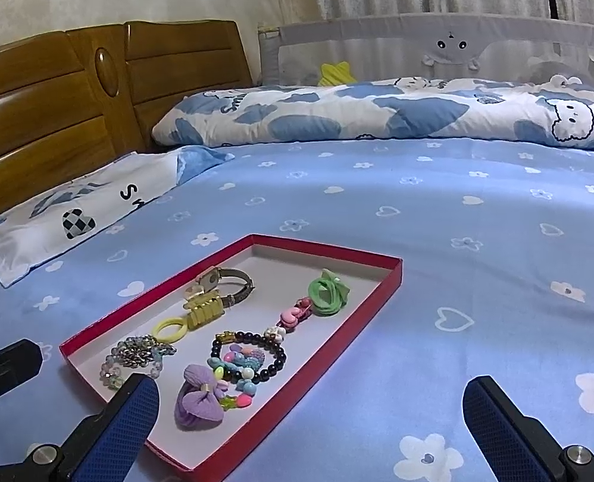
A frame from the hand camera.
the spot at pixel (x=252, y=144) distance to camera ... 1.122 m
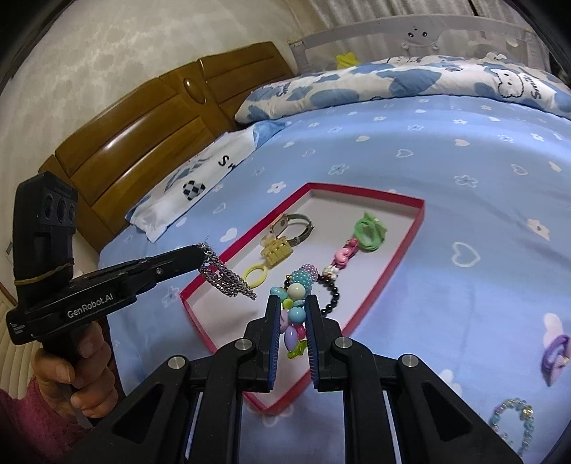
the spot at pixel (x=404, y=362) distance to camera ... 0.062 m
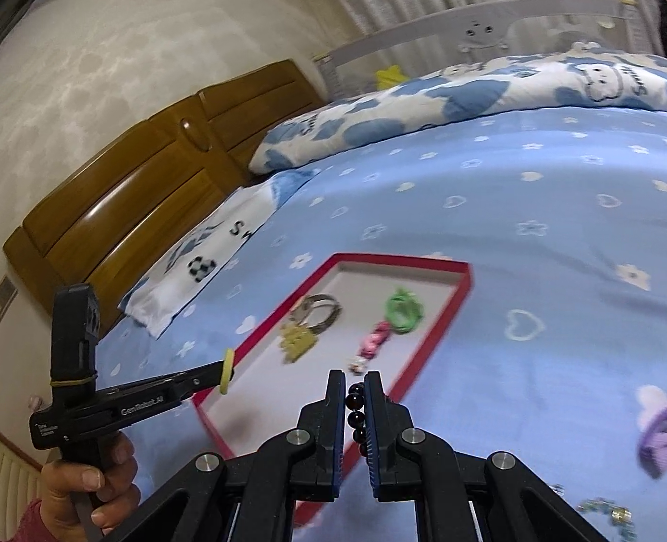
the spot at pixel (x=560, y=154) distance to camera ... 0.392 m
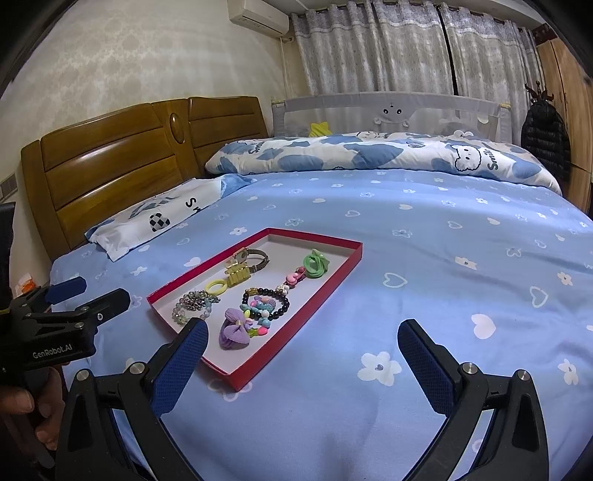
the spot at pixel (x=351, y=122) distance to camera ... 1.435 m
